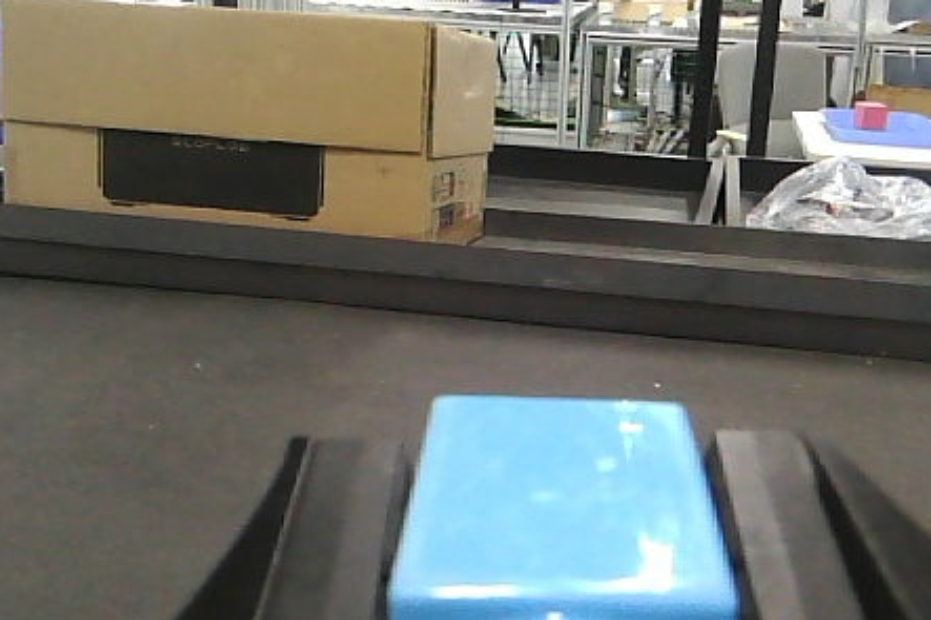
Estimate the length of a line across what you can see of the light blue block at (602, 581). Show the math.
True size ~ 2.9 cm
Endpoints: (389, 581), (736, 581)
Apparent size = 736 - 389 = 347 px
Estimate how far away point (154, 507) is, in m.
0.683
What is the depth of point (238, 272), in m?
1.055
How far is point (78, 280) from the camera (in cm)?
109.3
